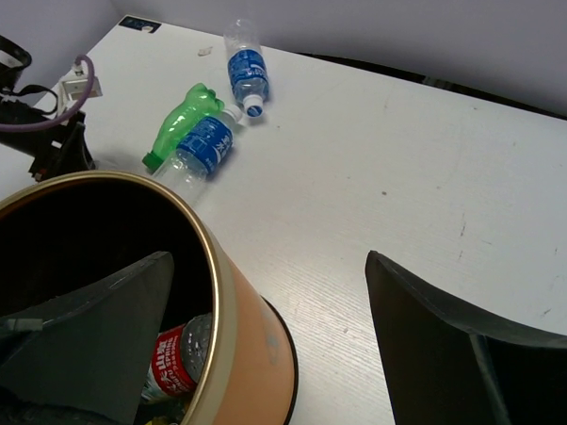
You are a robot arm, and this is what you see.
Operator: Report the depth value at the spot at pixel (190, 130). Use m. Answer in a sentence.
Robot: Measured from the camera, the spot at pixel (190, 130) is 0.559 m away.
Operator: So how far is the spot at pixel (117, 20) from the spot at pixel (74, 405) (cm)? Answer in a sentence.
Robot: The spot at pixel (117, 20) and the spot at pixel (74, 405) sit about 99.6 cm from each other.
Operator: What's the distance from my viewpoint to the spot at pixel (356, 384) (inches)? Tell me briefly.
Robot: The spot at pixel (356, 384) sits 15.9 in from the camera.
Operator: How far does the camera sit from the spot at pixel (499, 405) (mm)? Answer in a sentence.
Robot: The spot at pixel (499, 405) appears at a camera distance of 63 mm.
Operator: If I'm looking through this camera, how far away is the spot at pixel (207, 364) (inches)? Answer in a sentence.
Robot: The distance between the lens and the spot at pixel (207, 364) is 7.4 in.
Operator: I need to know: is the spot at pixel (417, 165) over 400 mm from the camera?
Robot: yes
